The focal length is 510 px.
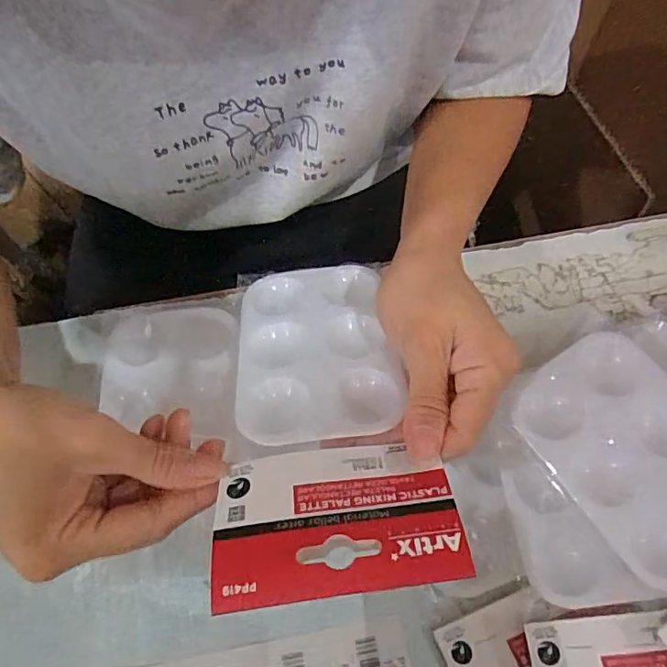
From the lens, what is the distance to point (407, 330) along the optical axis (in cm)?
23.9

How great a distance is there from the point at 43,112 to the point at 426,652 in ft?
1.122

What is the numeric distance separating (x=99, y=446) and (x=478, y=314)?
0.175 m

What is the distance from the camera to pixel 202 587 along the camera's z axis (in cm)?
29.7

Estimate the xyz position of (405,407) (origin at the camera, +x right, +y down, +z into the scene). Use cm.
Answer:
(3.4, 3.5, 24.5)

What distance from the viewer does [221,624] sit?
0.938 feet

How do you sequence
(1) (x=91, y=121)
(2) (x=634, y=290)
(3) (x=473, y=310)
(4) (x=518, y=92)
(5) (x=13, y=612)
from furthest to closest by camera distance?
1. (2) (x=634, y=290)
2. (4) (x=518, y=92)
3. (5) (x=13, y=612)
4. (1) (x=91, y=121)
5. (3) (x=473, y=310)

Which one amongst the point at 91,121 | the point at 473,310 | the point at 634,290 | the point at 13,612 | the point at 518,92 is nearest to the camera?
the point at 473,310

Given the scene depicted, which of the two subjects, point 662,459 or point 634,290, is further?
point 634,290

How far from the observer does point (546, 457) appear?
27.8 centimetres

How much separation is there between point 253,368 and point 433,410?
0.097 meters

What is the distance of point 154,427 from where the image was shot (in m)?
0.250

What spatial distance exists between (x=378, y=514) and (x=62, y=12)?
261 millimetres

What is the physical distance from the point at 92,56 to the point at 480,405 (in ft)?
0.807

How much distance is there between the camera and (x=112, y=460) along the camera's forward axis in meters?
0.215

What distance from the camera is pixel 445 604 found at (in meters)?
0.285

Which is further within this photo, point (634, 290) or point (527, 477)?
point (634, 290)

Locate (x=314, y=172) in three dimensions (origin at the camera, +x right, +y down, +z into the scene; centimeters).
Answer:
(-1.2, -10.3, 32.7)

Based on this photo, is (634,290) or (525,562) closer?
(525,562)

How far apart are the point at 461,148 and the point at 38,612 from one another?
1.172 feet

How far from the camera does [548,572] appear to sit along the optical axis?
0.267m

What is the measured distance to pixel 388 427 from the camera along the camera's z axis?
0.242m

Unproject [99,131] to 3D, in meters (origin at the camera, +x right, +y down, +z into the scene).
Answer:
(-0.122, -0.105, 0.267)
